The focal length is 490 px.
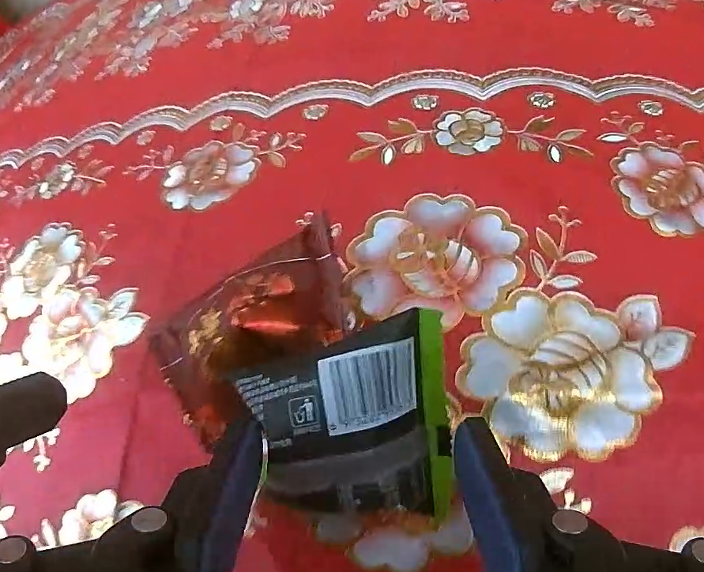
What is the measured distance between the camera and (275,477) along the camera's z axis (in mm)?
121

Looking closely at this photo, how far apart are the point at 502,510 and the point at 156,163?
0.223 metres

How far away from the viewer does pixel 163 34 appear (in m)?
0.300

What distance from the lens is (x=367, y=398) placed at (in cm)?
11.6

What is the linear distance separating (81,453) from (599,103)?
0.262 meters

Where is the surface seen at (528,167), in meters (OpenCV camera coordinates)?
(0.068, -0.046, 0.175)

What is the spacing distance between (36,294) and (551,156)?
25.0 centimetres

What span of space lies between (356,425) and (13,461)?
17.3 centimetres

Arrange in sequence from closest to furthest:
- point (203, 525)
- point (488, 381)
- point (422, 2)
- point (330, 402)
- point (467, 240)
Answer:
1. point (203, 525)
2. point (330, 402)
3. point (488, 381)
4. point (467, 240)
5. point (422, 2)

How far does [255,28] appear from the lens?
0.881 feet

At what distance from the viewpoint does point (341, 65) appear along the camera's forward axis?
0.230 m

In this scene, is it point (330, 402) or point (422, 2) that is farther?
point (422, 2)

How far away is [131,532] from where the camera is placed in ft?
0.231

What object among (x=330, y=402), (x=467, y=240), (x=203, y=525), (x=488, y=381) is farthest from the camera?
(x=467, y=240)

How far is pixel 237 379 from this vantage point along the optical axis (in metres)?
0.123

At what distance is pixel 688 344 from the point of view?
0.130 metres

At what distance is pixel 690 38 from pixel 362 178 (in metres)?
0.199

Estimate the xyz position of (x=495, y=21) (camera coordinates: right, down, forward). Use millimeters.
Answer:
(74, -139, 220)

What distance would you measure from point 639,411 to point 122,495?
0.594 feet

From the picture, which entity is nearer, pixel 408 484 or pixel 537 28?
pixel 408 484

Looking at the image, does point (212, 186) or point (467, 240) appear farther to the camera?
point (212, 186)

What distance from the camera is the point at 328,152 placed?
20.2cm

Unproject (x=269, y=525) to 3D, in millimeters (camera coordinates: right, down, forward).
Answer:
(-26, 75, 139)
